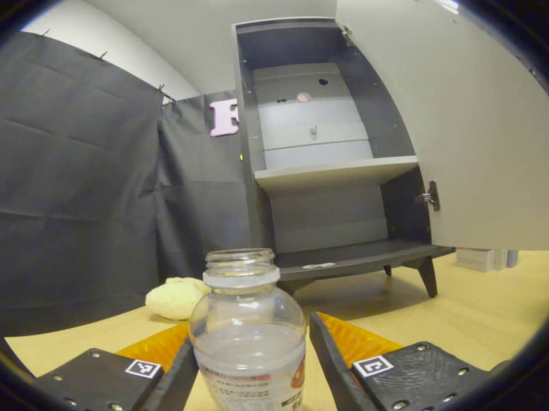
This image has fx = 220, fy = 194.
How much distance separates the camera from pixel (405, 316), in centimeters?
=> 31.8
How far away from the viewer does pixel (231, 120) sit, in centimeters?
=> 127.8
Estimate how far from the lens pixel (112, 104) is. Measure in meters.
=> 0.856
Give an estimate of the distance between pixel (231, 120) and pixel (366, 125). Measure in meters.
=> 0.906
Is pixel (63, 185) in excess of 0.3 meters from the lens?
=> Yes.
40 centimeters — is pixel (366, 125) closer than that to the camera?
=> No.
